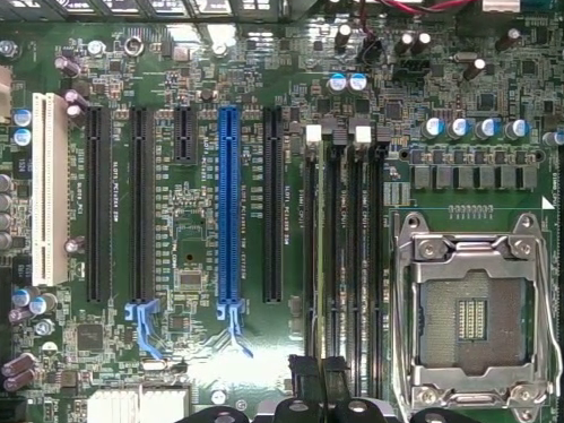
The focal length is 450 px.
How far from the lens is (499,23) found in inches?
7.64

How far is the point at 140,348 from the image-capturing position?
0.700 ft

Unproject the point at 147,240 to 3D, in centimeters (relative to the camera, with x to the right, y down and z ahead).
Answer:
(-6.3, 1.4, 21.3)

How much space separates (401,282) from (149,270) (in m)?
0.119

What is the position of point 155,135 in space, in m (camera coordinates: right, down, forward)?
(-0.060, -0.036, 0.212)

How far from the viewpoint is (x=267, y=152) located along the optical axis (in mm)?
211

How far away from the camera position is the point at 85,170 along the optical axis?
21.1 cm

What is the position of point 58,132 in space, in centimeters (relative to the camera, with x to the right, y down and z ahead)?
(-10.1, -3.6, 20.3)

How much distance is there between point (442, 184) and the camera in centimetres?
20.9

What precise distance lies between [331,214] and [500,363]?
0.108 meters

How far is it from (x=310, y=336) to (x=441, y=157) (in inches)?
4.18

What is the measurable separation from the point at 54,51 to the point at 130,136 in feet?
0.181

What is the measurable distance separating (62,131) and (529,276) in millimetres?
229

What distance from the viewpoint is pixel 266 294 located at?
0.211m

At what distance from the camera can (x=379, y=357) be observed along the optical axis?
0.695ft

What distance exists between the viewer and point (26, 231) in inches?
8.38

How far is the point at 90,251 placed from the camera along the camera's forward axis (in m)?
0.209

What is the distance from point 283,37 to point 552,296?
0.593ft
